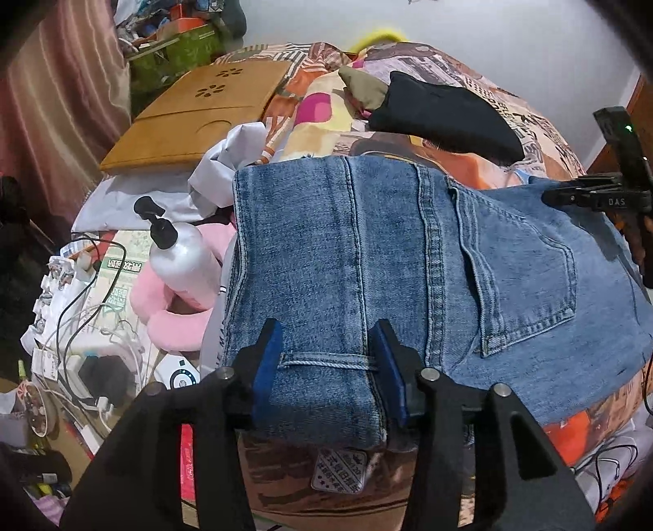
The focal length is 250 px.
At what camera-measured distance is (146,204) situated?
17.2cm

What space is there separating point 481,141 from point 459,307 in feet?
1.006

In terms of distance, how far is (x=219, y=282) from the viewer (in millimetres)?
294

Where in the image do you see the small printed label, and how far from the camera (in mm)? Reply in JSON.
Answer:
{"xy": [341, 470], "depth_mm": 91}

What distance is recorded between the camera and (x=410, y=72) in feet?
1.567

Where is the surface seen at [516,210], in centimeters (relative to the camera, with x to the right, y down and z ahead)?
(17.2, -4.8, 17.6)

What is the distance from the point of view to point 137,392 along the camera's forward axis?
0.791ft

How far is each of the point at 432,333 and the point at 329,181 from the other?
0.098 m

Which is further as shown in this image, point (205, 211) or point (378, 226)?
point (205, 211)

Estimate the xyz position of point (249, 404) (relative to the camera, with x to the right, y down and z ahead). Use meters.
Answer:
(-0.023, 0.041, 0.062)

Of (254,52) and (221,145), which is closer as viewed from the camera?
(221,145)

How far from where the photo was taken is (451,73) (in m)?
0.489

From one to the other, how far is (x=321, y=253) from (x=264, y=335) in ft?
0.159

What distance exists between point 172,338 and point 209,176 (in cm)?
21.7

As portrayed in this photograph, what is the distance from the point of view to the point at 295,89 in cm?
64.1

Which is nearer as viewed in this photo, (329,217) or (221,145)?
(329,217)

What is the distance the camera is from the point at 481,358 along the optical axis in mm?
105

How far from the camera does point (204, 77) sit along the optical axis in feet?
1.616
